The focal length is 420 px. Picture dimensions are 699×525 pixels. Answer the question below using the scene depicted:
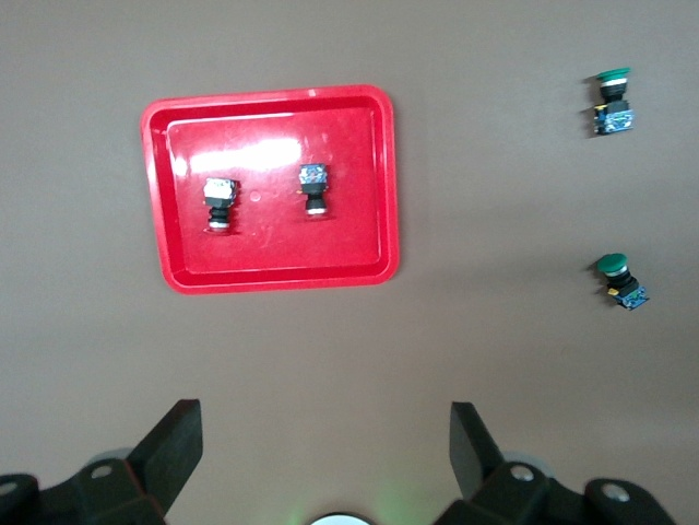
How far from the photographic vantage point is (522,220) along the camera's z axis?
0.603m

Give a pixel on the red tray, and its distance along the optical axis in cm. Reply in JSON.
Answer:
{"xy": [360, 176], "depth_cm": 59.0}

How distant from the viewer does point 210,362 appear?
25.58 inches

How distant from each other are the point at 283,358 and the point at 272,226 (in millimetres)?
201

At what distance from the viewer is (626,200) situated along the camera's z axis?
0.597 metres

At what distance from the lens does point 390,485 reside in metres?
0.693

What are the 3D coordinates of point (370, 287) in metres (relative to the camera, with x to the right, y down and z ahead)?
(0.026, 0.029, 0.624)

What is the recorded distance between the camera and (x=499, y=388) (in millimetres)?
656

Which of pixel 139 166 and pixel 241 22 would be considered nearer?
pixel 241 22

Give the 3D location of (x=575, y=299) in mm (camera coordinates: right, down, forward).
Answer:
(330, 47, 626)

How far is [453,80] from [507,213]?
0.646ft

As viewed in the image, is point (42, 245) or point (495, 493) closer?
point (495, 493)

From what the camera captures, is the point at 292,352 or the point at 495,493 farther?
the point at 292,352

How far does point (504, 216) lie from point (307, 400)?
1.333 feet

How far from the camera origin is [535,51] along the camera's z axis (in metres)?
0.556

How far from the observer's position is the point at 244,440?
2.221 feet

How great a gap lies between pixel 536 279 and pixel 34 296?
0.748 m

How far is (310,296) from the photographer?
2.059ft
